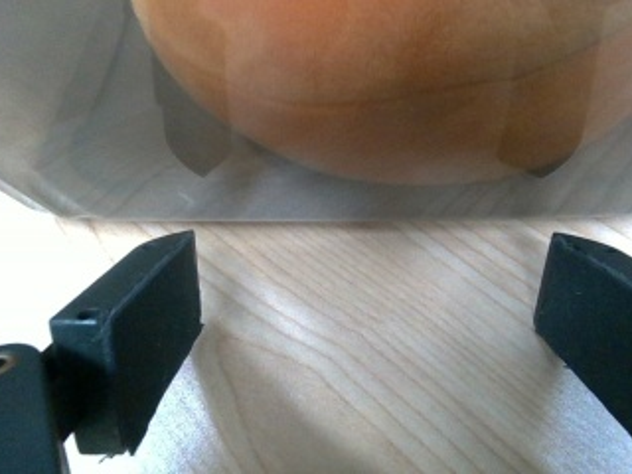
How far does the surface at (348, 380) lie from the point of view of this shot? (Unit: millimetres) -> 98 mm or so.
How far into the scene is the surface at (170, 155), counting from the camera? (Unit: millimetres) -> 81 mm or so.
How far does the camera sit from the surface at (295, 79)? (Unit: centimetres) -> Close to 6 cm.
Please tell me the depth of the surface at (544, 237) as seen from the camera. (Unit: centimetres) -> About 10 cm from the camera.
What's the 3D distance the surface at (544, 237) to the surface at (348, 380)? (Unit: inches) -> Straight line: 2 in.
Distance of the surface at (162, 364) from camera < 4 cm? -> No.
